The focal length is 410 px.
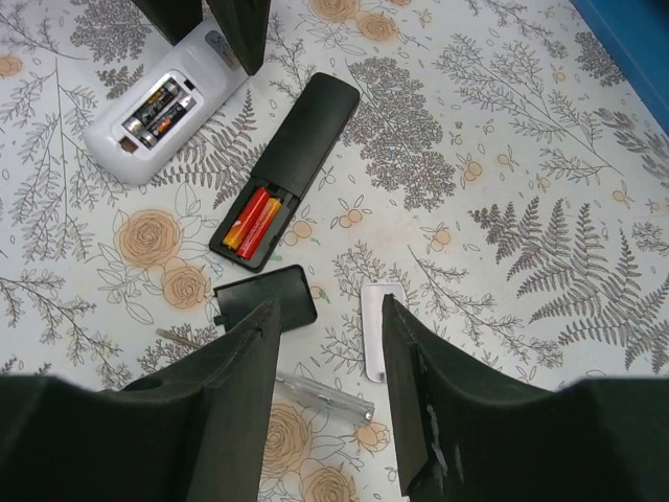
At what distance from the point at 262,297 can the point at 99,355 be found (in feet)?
0.330

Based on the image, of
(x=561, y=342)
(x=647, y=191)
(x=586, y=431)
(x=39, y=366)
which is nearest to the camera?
(x=586, y=431)

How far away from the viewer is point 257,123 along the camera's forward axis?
0.293m

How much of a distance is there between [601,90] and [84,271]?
1.316 feet

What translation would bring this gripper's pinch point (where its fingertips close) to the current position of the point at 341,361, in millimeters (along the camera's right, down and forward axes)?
(5, 45, 99)

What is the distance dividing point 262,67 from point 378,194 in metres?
0.132

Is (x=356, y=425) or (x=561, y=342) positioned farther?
(x=561, y=342)

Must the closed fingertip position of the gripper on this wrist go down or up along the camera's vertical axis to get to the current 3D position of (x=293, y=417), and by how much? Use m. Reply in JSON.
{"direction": "down", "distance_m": 0.075}

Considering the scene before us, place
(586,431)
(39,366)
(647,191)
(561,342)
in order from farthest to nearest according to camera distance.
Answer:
(647,191) > (561,342) > (39,366) > (586,431)

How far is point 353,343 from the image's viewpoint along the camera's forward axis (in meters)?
0.252

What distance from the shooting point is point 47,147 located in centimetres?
27.6

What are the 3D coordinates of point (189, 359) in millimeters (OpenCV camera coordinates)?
(-32, 23, 90)

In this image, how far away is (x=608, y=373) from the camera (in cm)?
25.8

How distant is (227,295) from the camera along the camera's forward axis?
9.97 inches

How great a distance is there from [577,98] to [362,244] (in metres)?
0.214

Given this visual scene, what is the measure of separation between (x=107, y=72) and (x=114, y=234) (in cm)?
12.8

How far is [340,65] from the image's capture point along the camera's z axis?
312mm

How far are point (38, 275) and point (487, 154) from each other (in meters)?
0.311

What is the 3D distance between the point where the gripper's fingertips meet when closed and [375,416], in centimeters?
12.2

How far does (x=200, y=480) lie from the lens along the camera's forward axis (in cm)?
6.6

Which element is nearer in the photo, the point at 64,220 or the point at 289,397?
the point at 289,397

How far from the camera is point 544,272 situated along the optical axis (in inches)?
10.80

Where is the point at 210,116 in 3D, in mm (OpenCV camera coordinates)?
(-88, -99, 291)

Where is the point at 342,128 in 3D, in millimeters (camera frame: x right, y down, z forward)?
(5, -89, 286)

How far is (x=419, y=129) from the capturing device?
300 mm

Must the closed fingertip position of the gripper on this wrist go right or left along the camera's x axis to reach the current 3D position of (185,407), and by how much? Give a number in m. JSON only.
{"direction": "left", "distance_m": 0.019}

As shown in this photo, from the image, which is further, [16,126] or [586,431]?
[16,126]
